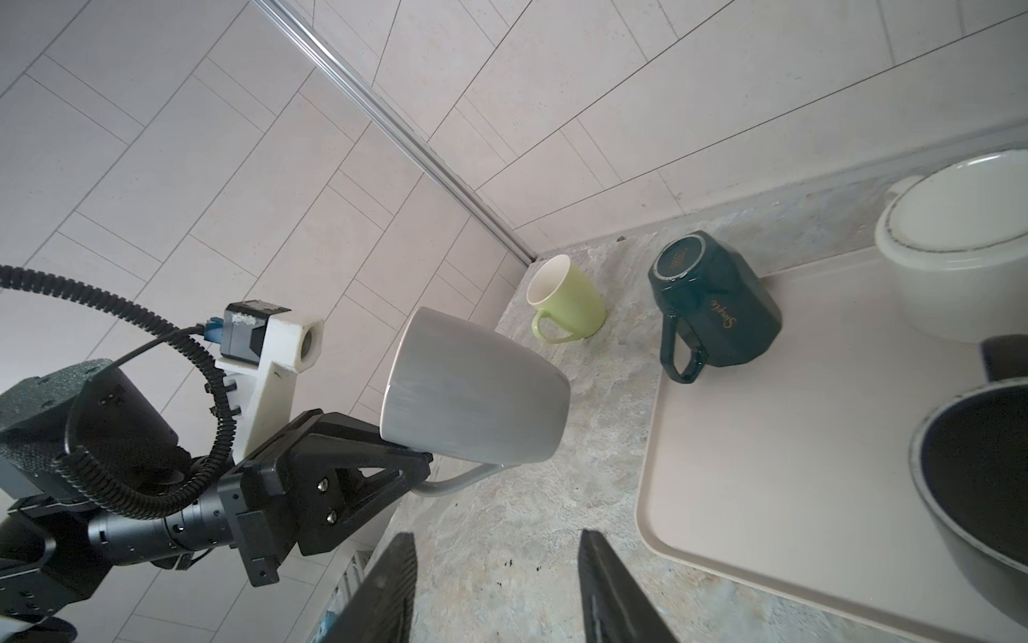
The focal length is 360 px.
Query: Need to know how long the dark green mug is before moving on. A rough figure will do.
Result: ~131 millimetres.
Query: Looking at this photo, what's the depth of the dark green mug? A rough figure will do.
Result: ~324 millimetres.
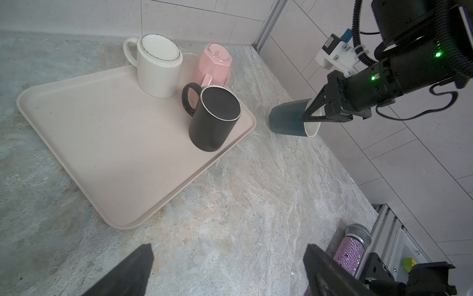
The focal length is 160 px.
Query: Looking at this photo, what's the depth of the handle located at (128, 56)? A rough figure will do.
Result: ~341 millimetres.
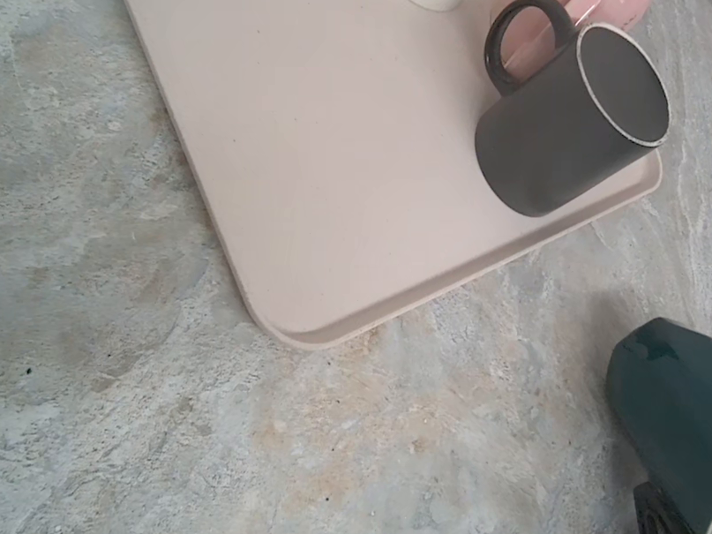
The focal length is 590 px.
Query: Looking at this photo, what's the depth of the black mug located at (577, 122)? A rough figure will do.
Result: ~337 millimetres.
